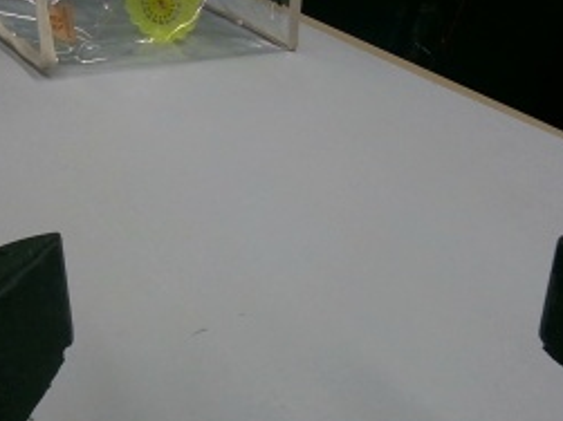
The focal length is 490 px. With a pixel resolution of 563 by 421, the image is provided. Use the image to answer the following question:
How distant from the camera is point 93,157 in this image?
266 millimetres

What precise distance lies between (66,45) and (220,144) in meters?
0.152

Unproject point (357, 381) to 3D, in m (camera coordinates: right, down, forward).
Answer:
(0.028, 0.063, 0.179)

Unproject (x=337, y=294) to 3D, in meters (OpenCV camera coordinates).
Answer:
(0.024, 0.037, 0.214)

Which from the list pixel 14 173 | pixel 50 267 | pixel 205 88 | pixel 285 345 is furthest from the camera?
pixel 205 88

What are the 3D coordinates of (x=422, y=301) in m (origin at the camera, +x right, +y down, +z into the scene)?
(0.064, 0.041, 0.222)

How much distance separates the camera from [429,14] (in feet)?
6.194

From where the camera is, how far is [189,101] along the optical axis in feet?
1.138

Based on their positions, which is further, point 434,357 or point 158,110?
point 158,110

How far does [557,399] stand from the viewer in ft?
0.625

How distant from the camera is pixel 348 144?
338 millimetres

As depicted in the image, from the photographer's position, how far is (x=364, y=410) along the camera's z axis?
0.555 ft

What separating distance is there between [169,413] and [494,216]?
0.225 metres

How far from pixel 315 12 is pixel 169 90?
1.578m

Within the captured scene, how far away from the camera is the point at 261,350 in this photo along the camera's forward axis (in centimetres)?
18.2

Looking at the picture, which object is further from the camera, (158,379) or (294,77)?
(294,77)

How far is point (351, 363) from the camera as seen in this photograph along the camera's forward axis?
0.607 ft

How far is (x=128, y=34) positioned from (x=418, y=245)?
1.043 ft

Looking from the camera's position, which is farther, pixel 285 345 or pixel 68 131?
pixel 68 131

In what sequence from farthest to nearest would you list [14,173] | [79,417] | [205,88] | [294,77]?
1. [294,77]
2. [205,88]
3. [14,173]
4. [79,417]

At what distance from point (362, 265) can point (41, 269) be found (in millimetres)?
177

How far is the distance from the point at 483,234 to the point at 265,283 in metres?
0.139

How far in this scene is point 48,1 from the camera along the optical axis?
0.349 m
